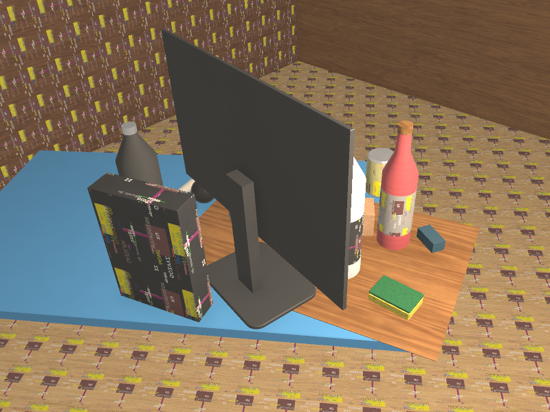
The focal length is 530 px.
direct distance the box at pixel (153, 244)–the point at (370, 223): 20.2 inches
range to the point at (7, 195): 57.6 inches
the monitor at pixel (265, 183) camera range: 36.2 inches
the bottle at pixel (398, 193) depth: 43.8 inches
less depth (the point at (370, 223) vs the box at pixel (153, 244)): the box at pixel (153, 244)
the point at (292, 304) distance to camera: 42.2 inches
camera range to the block at pixel (430, 238): 46.8 inches
